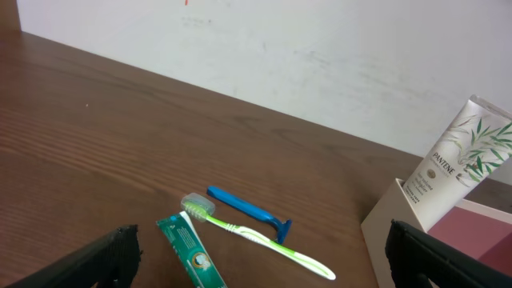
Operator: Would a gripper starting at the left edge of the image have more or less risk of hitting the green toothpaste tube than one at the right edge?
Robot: more
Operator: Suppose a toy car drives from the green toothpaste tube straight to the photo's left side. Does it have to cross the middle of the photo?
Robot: no
